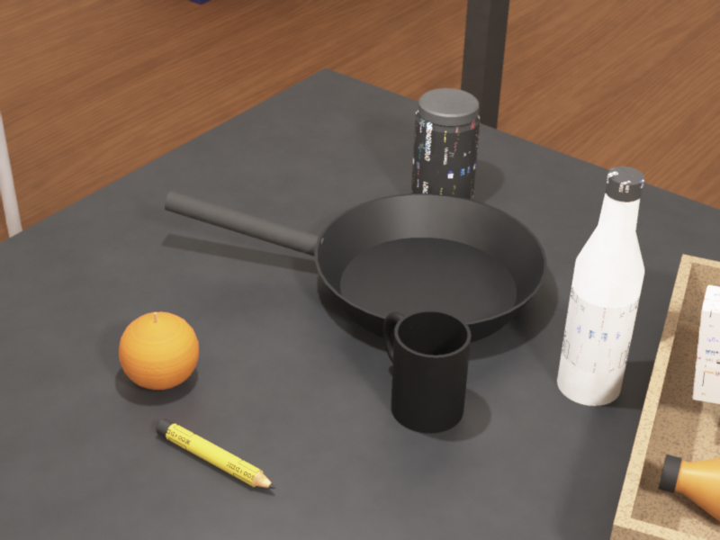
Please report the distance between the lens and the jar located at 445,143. About 126.2 cm from the camera.
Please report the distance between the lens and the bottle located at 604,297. About 100.1 cm from the camera.
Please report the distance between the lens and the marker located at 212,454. About 99.3 cm from the camera.
